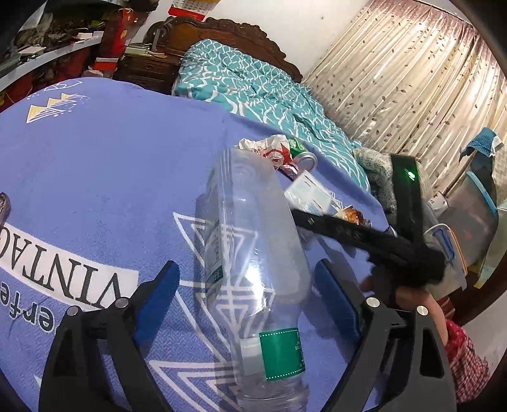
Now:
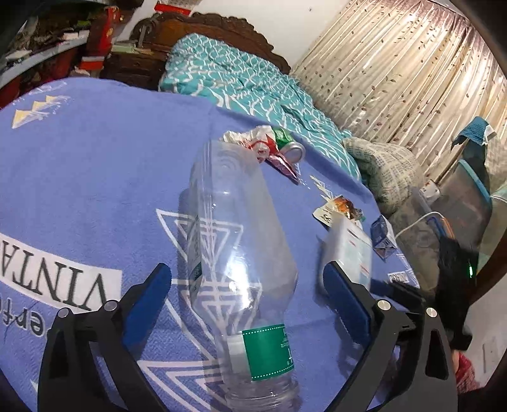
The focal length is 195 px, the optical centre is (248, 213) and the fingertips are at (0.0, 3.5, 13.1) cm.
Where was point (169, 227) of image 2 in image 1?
[186, 230]
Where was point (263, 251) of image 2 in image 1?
[278, 257]
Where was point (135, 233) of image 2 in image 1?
[151, 235]
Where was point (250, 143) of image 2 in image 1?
[265, 151]
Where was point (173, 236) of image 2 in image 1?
[190, 240]
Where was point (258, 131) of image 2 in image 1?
[273, 140]
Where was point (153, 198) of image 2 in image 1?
[169, 202]
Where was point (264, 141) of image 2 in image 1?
[278, 150]
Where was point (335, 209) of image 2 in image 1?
[345, 219]
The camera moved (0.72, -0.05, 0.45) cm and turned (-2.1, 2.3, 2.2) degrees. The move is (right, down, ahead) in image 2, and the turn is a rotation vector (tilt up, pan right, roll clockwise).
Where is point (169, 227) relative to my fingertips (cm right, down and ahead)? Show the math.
Same point in image 1: (186, 230)
Lens distortion: small
With the camera's turn undone = (186, 230) rotated by (2.1, -2.3, -2.2) degrees = (178, 226)
Disparity in x = 178 - 169 = 9 px, too small to triangulate
Depth by eye: about 15.6 cm
Right of the camera: about -6.8 cm
Down from the camera: about 1.2 cm
Offset = (right, down, depth) - fingertips = (-6.8, 1.2, 15.6) - (0.0, 3.5, 13.1) = (-6.8, -2.3, 2.5) cm
Would closing now pinch that exact spot? no
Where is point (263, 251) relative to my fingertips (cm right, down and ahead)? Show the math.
Same point in image 1: (278, 257)
Lens distortion: small
With the camera's turn undone = (278, 257) rotated by (2.1, -2.3, -2.2) degrees = (271, 248)
Disparity in x = 271 - 263 = 8 px, too small to triangulate
Depth by eye: about 12.1 cm
Right of the camera = (x - centre x) * depth / focal length = (263 - 248) * 12.1 / 195 = 0.9 cm
Down from the camera = (y - centre y) * depth / focal length = (251 - 213) * 12.1 / 195 = 2.4 cm
Offset = (right, down, depth) - fingertips = (0.9, 2.4, 12.1) - (0.0, 3.5, 13.1) = (0.9, -1.1, -1.0) cm
Would closing now pinch that exact spot? maybe
